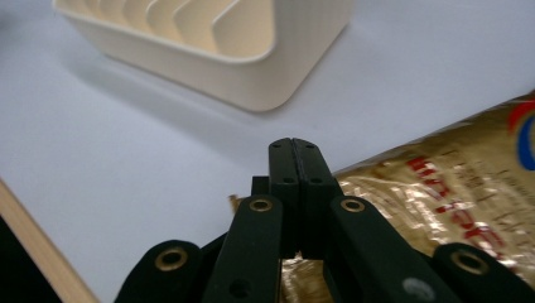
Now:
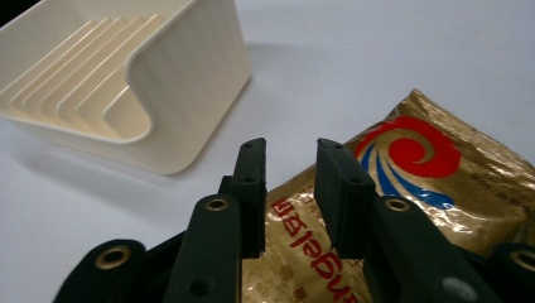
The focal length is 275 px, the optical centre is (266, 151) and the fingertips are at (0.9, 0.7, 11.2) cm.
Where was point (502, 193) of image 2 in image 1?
out of view
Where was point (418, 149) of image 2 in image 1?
out of view
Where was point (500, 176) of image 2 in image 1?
out of view
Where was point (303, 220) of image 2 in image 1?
[449, 185]
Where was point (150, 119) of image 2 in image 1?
[274, 38]
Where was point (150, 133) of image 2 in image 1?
[268, 55]
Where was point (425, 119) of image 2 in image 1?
out of view
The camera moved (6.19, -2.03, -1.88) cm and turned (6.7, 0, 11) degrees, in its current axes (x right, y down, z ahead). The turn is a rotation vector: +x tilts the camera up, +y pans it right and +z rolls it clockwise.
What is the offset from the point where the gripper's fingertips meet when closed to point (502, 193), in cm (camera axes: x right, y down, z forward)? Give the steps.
Same point in image 1: out of view, so can't triangulate
Depth by eye: about 11.9 cm
Right of the camera = (x - centre x) * depth / focal length = (502 - 266) * 11.9 / 275 = 10.2 cm
Down from the camera = (y - centre y) * depth / focal length = (193 - 151) * 11.9 / 275 = 1.8 cm
From the fingertips = (right, down, depth) - fingertips = (10.2, 1.8, 11.9) - (0.9, 0.7, 11.2) = (9.3, 1.1, 0.7) cm
Between the fingers? no
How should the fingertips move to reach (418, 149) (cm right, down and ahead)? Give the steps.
Same point in image 1: out of view, so can't triangulate
Depth by eye: about 13.9 cm
Right of the camera = (x - centre x) * depth / focal length = (418 - 266) * 13.9 / 275 = 7.7 cm
Down from the camera = (y - centre y) * depth / focal length = (149 - 151) * 13.9 / 275 = -0.1 cm
From the fingertips = (right, down, depth) - fingertips = (7.7, -0.1, 13.9) - (0.9, 0.7, 11.2) = (6.8, -0.8, 2.7) cm
Between the fingers? no
